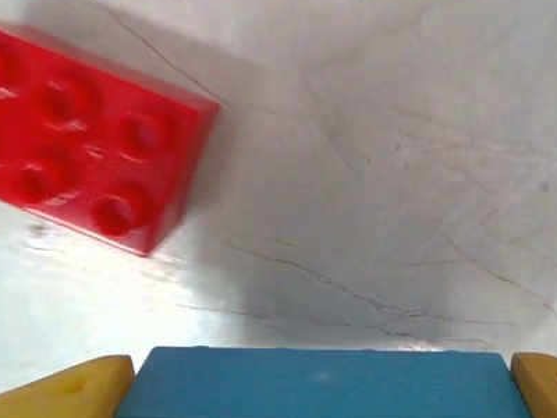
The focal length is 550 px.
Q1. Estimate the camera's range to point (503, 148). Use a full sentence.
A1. Along the camera's viewing axis, point (503, 148) is 4.5 in out.

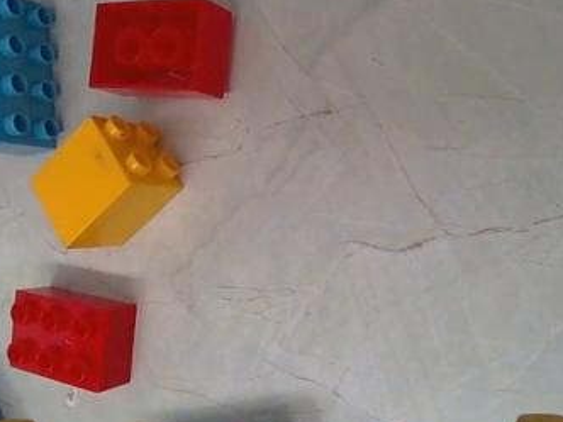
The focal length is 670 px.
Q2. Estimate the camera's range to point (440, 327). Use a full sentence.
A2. Along the camera's viewing axis, point (440, 327) is 8.2 in out.

